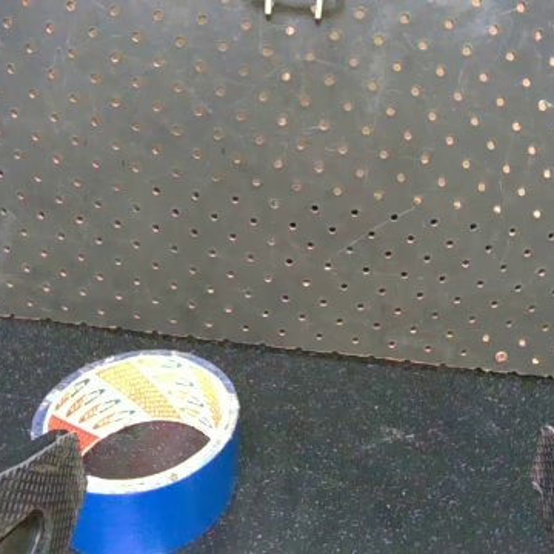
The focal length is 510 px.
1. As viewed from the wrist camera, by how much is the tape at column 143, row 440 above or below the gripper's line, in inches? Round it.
down: 5
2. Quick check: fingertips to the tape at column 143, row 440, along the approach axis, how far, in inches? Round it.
5
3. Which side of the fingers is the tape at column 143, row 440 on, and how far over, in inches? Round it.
left: 4
